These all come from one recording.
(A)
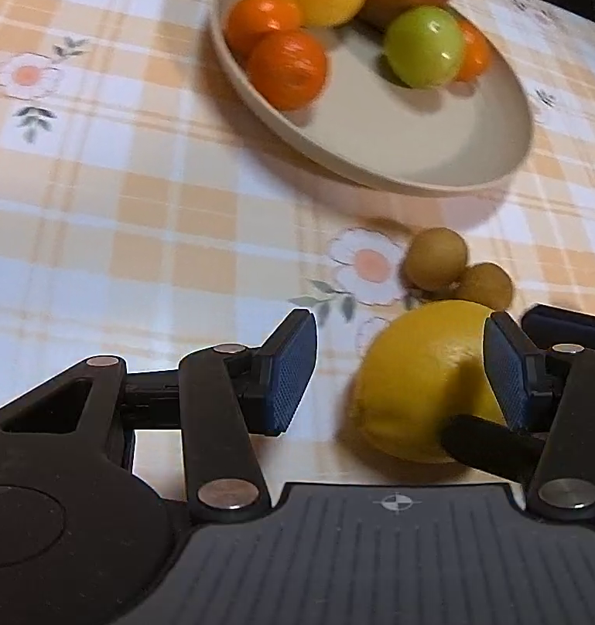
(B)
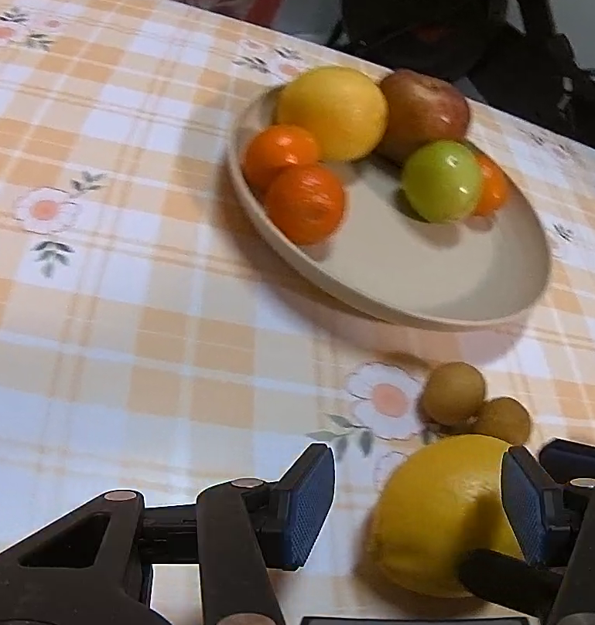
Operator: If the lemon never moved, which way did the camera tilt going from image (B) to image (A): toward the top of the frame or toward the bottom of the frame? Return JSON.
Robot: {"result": "toward the bottom of the frame"}
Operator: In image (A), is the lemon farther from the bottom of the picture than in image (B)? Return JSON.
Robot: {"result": "yes"}
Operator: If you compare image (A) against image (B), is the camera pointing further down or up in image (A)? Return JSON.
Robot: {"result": "down"}
